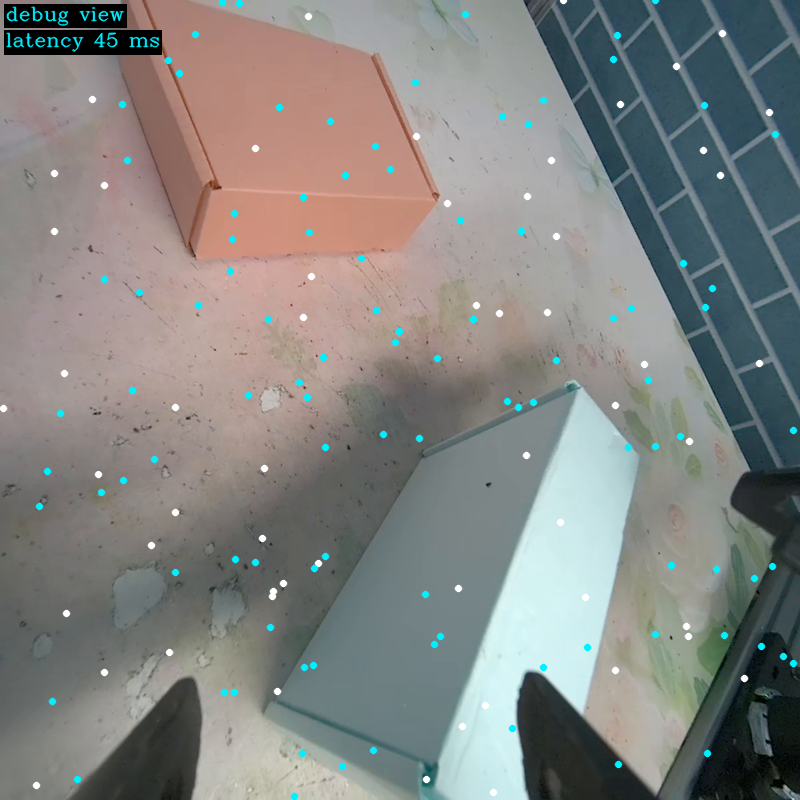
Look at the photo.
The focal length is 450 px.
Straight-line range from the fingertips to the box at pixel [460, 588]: 64 mm.
